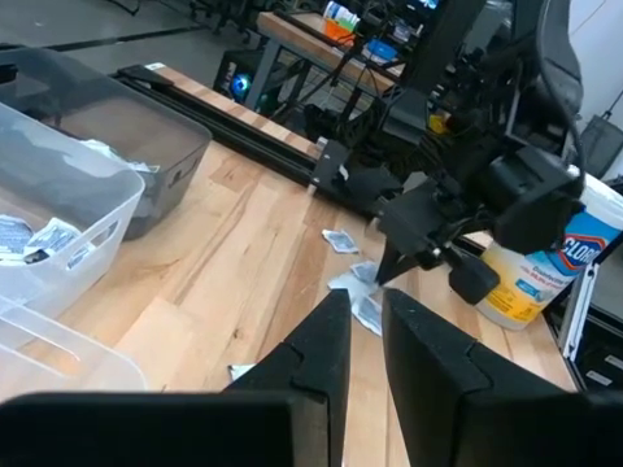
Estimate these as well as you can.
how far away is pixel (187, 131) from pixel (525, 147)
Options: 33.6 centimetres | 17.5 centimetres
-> 33.6 centimetres
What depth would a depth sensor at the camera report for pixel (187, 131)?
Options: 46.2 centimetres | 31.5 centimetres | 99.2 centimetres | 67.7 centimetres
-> 46.2 centimetres
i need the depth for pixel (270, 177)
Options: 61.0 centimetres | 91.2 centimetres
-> 61.0 centimetres
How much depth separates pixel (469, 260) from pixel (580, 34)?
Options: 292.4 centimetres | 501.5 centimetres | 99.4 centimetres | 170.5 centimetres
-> 292.4 centimetres
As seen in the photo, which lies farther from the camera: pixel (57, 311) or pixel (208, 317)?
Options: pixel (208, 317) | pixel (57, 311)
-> pixel (208, 317)
